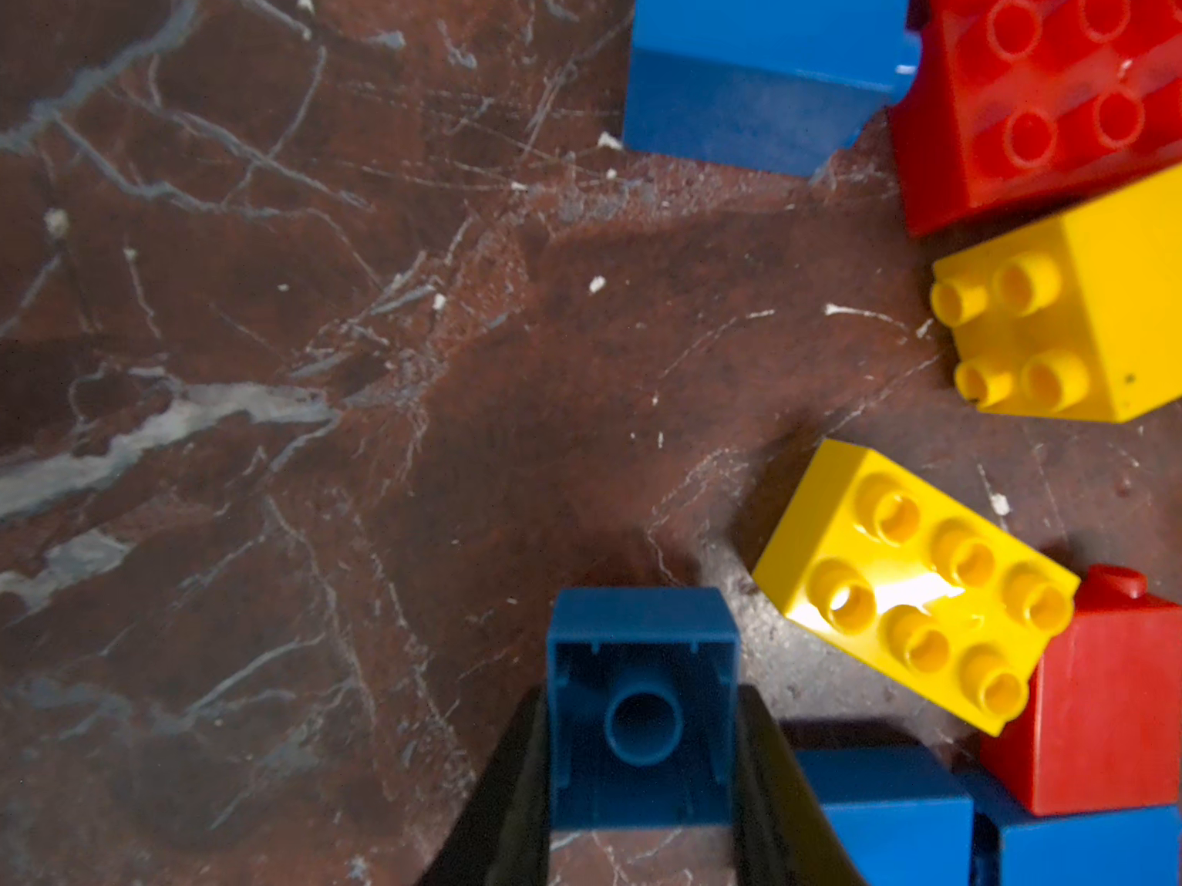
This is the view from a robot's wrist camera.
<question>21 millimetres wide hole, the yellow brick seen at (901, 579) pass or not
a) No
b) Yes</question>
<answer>a</answer>
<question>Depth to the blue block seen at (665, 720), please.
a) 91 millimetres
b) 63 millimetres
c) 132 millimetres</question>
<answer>a</answer>
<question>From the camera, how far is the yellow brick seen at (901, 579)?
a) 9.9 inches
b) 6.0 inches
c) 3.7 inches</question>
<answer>c</answer>
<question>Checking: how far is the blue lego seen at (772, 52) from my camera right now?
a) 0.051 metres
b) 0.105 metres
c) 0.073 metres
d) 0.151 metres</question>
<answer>c</answer>
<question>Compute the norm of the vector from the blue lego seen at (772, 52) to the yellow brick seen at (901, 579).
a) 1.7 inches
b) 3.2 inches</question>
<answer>b</answer>
